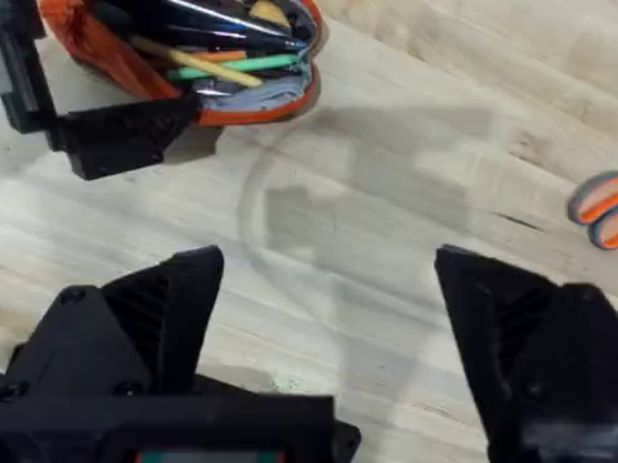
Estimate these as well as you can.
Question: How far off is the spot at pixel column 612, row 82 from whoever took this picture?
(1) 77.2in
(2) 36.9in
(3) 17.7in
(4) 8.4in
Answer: (3)

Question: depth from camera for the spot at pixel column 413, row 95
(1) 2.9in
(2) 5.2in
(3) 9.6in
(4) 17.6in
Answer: (4)

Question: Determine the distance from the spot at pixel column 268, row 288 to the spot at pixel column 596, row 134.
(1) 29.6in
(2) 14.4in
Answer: (2)

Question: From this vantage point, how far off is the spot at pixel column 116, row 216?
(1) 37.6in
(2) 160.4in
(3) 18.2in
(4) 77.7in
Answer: (3)

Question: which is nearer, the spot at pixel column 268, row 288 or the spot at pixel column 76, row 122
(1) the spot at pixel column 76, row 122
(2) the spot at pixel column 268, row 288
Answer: (1)

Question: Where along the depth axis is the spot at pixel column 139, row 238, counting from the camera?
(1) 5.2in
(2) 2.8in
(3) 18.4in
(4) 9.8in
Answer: (3)

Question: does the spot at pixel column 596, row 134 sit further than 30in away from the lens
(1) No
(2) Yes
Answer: (1)

